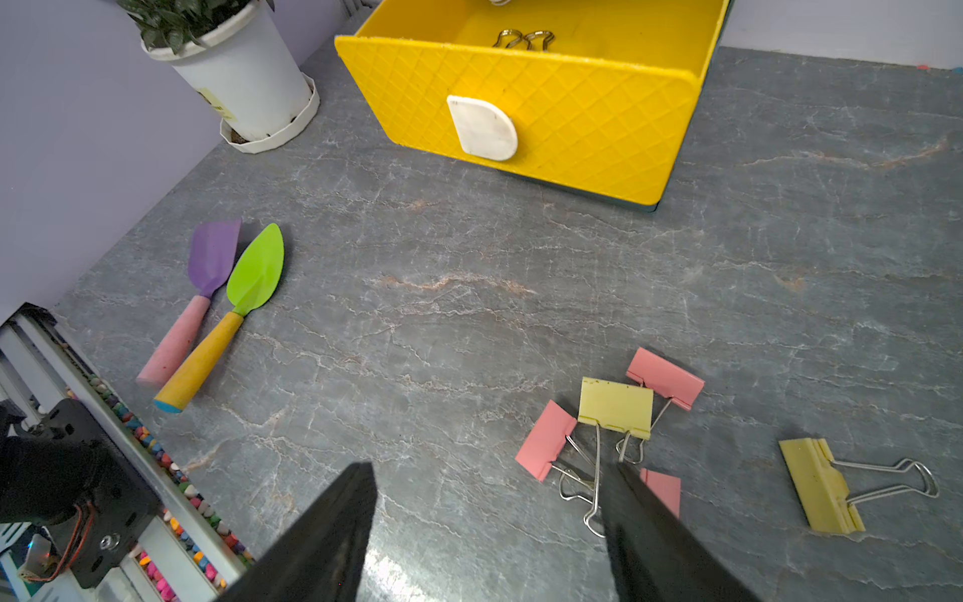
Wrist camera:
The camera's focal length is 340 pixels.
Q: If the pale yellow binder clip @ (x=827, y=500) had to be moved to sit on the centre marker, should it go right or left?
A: Left.
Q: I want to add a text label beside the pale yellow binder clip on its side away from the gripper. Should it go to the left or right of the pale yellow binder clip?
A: Right.
